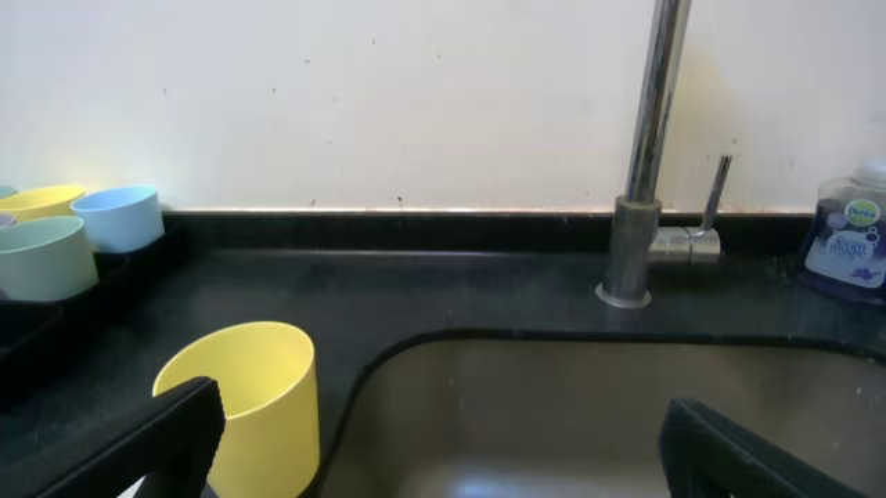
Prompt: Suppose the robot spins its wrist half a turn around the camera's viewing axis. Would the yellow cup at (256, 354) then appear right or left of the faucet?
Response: right

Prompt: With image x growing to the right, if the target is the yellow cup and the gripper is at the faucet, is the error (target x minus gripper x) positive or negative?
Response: negative

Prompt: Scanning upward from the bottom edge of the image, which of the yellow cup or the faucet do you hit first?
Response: the yellow cup

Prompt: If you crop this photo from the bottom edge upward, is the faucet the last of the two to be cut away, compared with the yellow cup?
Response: yes

